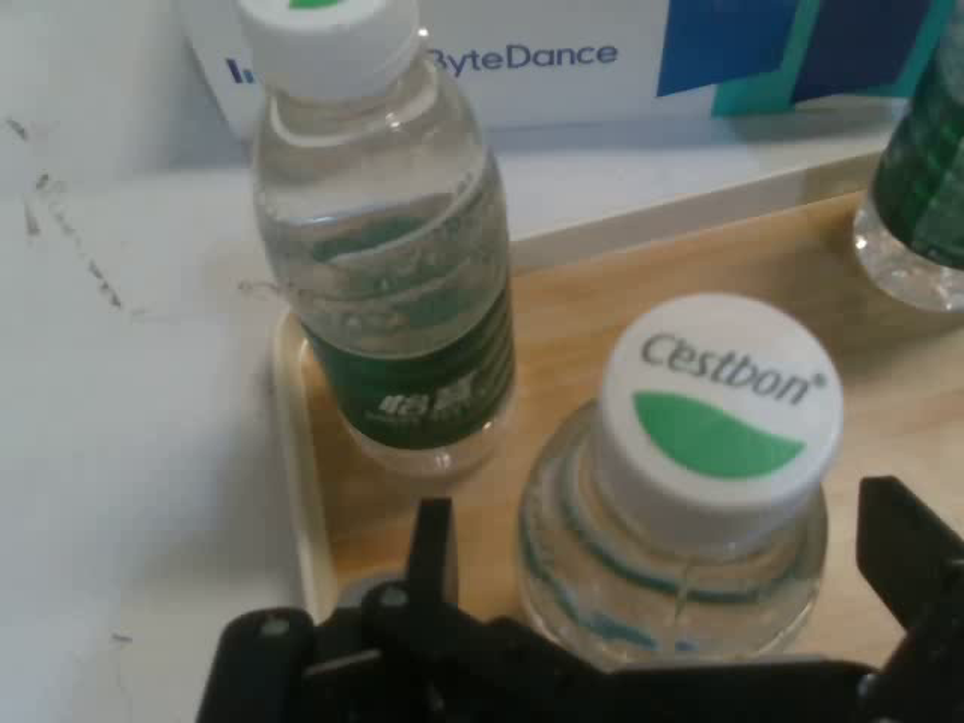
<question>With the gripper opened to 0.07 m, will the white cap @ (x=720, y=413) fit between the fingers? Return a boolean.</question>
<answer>True</answer>
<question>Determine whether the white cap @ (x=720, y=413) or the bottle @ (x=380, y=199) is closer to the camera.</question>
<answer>white cap</answer>
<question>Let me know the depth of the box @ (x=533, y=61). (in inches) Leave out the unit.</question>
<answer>14.1</answer>
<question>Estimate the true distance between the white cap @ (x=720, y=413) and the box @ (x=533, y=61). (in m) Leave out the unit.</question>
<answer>0.274</answer>
